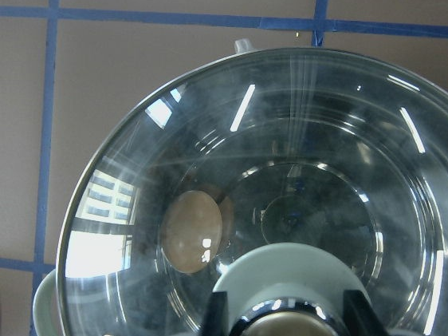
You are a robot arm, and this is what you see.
the tan egg located at (190, 231) alignment move from the tool axis - 58 millimetres to the left, 12 millimetres up
TCP to the tan egg located at (190, 231) along tool axis - 93 millimetres
